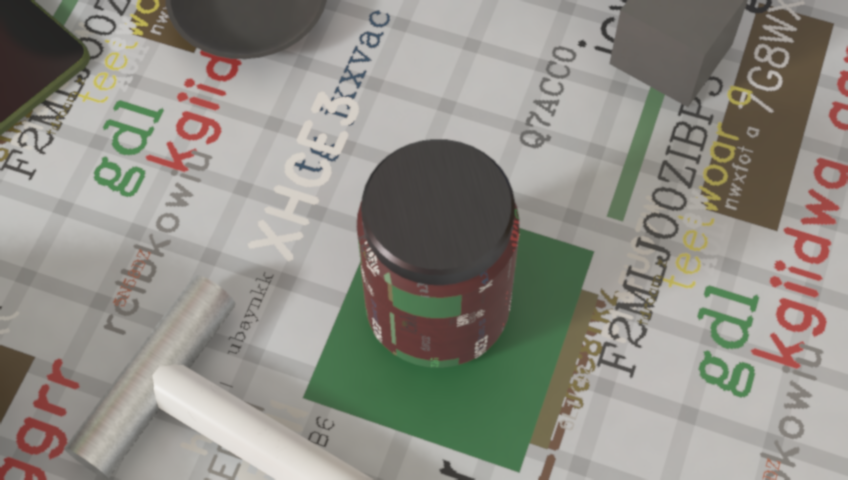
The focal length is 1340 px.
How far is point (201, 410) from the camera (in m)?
0.667
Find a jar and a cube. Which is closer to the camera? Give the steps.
Jar: at (438, 251), depth ≈ 60.4 cm
Cube: at (675, 42), depth ≈ 73.1 cm
Compare the depths: 60.4 < 73.1
Closer to the camera: jar
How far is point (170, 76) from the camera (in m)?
0.784
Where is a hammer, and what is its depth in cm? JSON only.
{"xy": [194, 401], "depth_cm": 66.8}
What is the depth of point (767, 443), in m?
0.683
